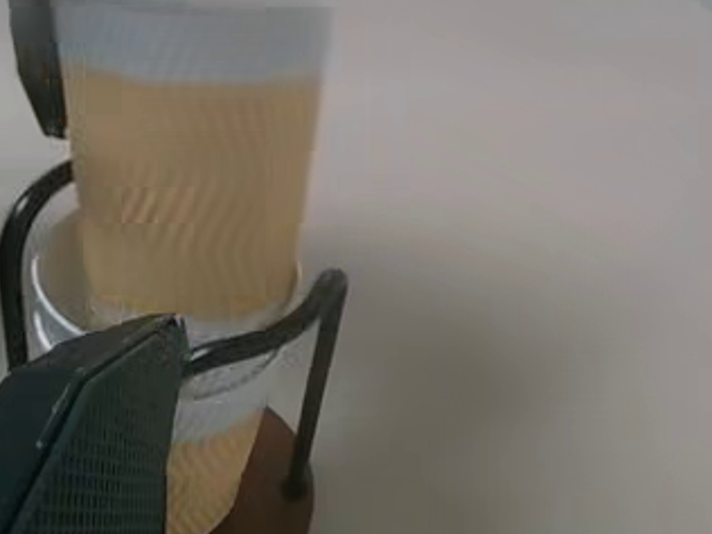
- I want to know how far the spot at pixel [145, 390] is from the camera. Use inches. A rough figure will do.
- 4 in
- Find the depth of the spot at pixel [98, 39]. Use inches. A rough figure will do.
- 8 in
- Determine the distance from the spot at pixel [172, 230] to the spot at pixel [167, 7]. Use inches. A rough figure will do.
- 2 in
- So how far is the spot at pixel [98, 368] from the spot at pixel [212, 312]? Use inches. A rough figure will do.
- 6 in
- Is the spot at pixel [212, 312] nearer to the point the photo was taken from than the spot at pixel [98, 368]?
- No
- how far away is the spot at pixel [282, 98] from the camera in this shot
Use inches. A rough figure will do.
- 8 in
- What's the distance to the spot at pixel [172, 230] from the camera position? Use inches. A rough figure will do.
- 9 in
